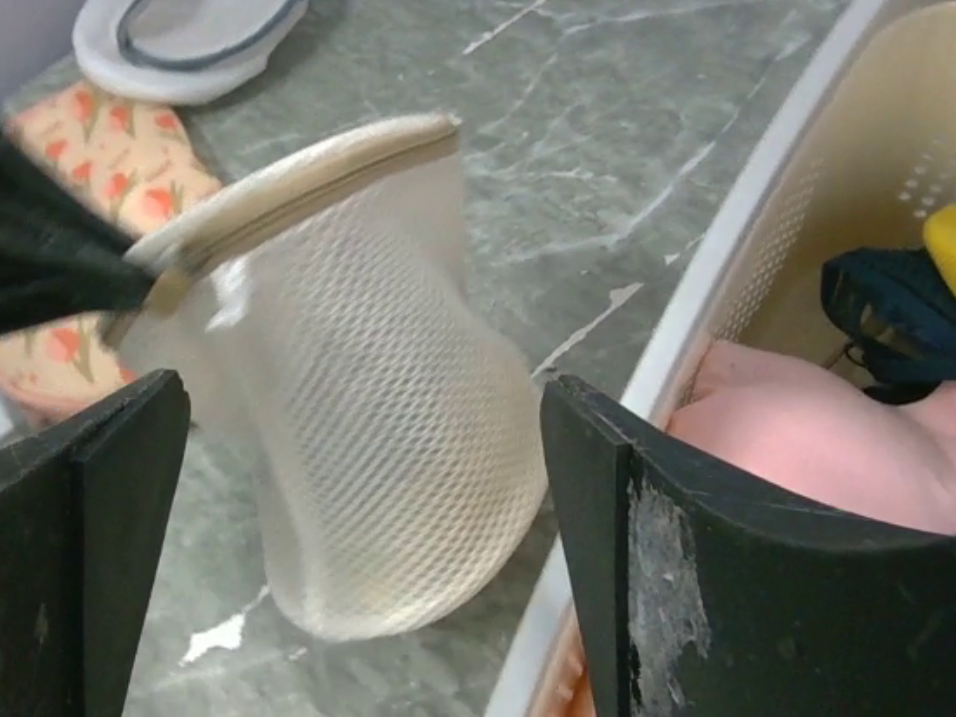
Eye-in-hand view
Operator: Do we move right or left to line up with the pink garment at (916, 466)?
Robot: My answer: right.
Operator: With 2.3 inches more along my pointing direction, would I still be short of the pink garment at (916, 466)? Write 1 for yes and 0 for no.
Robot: 0
